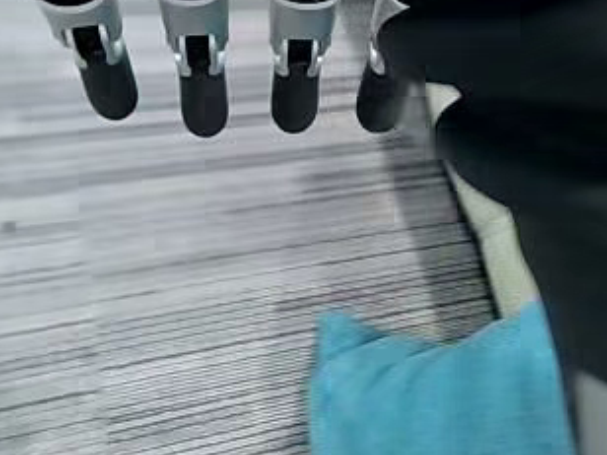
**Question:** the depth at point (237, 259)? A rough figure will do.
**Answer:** about 25 inches

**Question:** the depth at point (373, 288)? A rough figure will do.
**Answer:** about 26 inches

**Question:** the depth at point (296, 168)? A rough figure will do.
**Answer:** about 27 inches

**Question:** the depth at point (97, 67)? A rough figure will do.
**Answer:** about 6 inches

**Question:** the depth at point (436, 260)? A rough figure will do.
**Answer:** about 27 inches

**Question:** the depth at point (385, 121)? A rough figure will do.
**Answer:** about 7 inches

